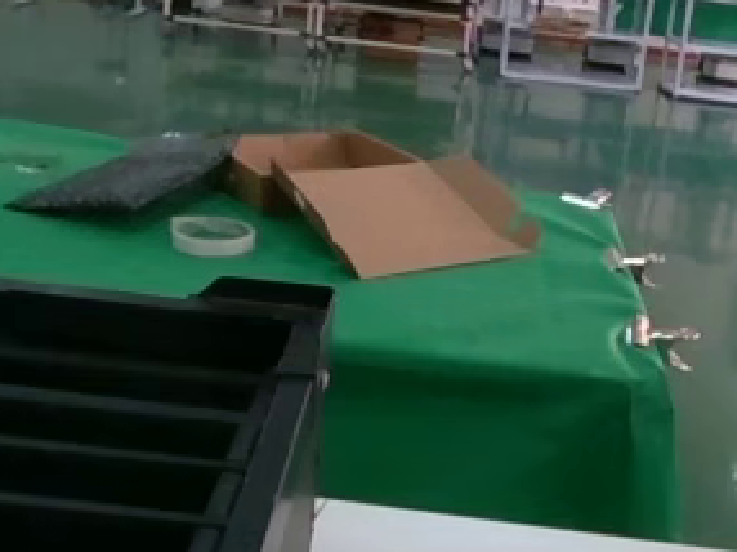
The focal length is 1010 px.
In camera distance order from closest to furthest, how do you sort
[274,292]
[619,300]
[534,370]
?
[274,292], [534,370], [619,300]

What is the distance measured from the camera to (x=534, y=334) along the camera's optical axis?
0.969 m

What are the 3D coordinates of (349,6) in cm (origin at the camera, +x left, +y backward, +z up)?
(12.6, -674.3, 182.3)

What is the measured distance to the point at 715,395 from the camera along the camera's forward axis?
9.503 ft

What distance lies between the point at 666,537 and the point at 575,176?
3865 millimetres

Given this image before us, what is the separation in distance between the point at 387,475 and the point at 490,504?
0.321 feet

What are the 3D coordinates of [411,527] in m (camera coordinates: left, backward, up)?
(-0.027, -0.626, -0.152)

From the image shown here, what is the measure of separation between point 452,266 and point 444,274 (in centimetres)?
3.3

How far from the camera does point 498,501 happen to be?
93.7 centimetres

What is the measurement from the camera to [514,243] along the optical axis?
1206 mm

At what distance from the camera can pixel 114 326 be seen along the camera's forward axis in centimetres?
50.6

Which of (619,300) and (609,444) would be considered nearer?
(609,444)

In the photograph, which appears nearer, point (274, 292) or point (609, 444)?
point (274, 292)

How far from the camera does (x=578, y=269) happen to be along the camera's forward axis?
3.784ft

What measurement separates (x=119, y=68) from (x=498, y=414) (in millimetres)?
4997

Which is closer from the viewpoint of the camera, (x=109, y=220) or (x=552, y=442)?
(x=552, y=442)

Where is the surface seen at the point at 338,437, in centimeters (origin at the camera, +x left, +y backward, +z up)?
(2.6, -93.5, -14.5)

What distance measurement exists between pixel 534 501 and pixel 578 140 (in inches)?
180.57

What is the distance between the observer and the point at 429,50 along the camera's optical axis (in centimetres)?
681.8

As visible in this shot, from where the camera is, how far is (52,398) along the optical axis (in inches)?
18.11

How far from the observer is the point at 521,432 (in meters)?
0.917

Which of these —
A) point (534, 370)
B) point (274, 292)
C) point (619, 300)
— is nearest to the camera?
point (274, 292)

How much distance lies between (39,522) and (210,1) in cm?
699.9
